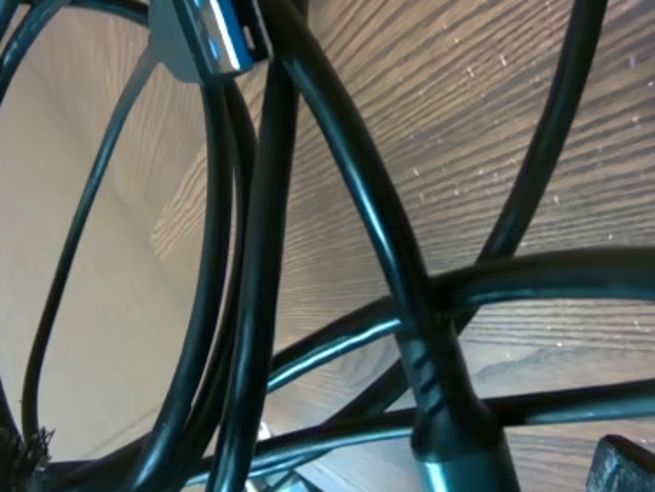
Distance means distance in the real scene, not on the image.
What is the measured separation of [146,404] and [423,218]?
28.62 inches

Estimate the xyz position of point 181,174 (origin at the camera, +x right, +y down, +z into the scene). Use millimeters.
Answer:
(-127, -62, 487)

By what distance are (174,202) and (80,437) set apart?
1.425 ft

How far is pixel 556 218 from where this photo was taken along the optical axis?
0.17m

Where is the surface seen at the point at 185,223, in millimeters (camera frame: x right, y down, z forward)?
(-147, -23, 581)

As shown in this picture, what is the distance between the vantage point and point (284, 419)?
73.4cm

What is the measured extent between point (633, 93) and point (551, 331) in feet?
0.31

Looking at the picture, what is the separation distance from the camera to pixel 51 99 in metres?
0.83

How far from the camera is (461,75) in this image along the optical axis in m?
0.17

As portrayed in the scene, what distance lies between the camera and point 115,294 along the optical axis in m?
0.83

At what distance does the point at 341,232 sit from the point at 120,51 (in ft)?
0.87

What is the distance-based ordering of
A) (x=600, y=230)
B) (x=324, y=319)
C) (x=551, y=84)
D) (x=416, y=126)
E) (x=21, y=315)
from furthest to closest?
1. (x=21, y=315)
2. (x=324, y=319)
3. (x=416, y=126)
4. (x=600, y=230)
5. (x=551, y=84)

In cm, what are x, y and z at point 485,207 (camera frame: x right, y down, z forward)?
(5.4, -1.3, 19.4)

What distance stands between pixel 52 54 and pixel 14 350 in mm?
399

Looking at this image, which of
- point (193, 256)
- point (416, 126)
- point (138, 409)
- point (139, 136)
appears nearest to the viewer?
point (416, 126)

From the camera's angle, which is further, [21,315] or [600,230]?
[21,315]

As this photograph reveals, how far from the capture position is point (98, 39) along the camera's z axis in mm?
469

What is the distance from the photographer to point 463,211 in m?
0.20

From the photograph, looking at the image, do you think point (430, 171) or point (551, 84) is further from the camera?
point (430, 171)

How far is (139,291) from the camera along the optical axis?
2.772 ft

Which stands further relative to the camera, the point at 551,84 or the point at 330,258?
the point at 330,258

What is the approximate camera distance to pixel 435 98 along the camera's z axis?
0.18 m

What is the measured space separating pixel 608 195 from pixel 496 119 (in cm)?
3.9
